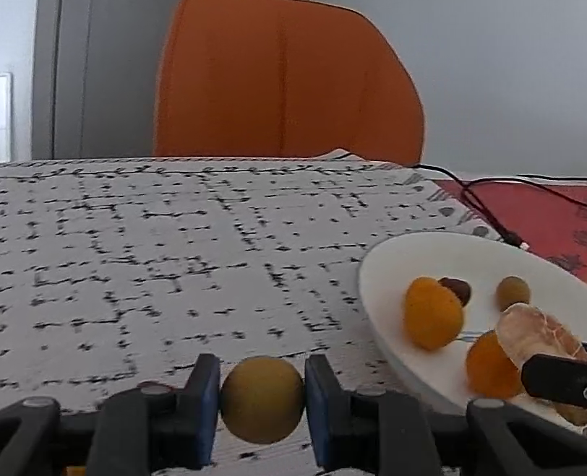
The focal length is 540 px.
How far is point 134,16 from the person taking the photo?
152.5cm

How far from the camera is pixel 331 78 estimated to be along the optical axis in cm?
86.9

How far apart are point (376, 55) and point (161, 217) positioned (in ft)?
2.02

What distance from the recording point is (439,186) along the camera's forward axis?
0.56 meters

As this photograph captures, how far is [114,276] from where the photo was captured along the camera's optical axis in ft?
1.07

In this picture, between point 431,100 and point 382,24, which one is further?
point 382,24

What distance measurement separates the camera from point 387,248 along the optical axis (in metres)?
0.36

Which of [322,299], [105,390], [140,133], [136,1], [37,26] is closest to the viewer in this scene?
[105,390]

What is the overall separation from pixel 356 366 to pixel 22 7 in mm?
1557

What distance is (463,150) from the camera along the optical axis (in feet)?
4.00

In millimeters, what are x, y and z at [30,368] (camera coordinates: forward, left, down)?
(242, 131, 66)

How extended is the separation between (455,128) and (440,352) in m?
1.01

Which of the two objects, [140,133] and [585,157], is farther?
[140,133]

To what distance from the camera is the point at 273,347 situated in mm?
305

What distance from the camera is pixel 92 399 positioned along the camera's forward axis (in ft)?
0.79

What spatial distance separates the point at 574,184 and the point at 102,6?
1.39m

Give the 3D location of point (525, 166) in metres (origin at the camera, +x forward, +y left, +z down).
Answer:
(1.052, -0.490, -0.150)

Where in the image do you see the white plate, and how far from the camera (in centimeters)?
(387, 271), 34.4 centimeters

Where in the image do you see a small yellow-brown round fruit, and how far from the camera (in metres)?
[262,401], 0.127 metres
